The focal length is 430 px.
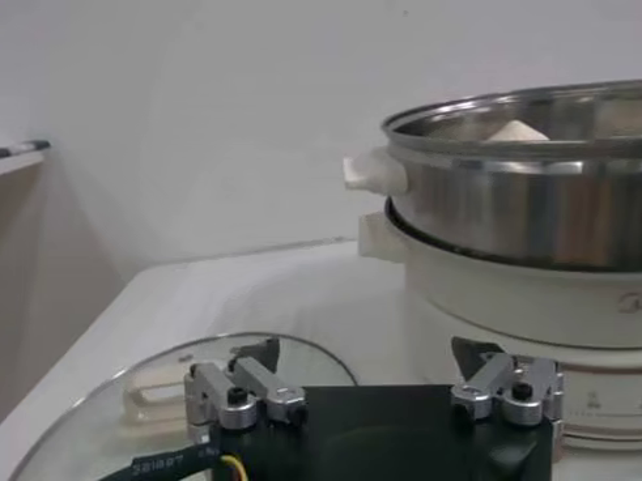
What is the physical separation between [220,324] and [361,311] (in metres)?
0.169

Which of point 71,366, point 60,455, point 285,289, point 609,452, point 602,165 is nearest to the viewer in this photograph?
point 602,165

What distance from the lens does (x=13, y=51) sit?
1.984 feet

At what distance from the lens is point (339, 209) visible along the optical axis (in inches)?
26.86

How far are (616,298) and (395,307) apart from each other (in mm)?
277

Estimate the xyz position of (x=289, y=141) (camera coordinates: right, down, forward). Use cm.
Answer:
(-4.6, -14.6, 64.4)

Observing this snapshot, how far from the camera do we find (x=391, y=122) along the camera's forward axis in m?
0.382

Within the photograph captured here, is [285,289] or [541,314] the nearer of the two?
[541,314]

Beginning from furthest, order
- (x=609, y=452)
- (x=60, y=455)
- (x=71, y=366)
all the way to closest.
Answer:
1. (x=71, y=366)
2. (x=60, y=455)
3. (x=609, y=452)

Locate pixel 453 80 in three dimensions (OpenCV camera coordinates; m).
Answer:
(0.189, -0.229, 0.605)

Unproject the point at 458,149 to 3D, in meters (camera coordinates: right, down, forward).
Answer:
(0.081, -0.054, 0.251)

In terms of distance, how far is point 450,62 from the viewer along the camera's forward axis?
1.953 ft

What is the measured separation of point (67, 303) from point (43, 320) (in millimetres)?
56

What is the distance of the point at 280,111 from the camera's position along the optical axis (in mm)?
628

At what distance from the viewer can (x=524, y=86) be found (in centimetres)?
60.3

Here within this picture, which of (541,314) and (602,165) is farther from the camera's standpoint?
(541,314)

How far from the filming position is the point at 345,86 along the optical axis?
613 millimetres

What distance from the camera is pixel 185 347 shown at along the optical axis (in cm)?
47.9

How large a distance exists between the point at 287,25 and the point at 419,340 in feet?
1.496

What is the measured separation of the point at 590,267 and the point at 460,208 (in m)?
0.080

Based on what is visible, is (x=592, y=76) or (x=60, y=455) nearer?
(x=60, y=455)

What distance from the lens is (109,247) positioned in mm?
708

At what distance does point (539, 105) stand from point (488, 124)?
54mm
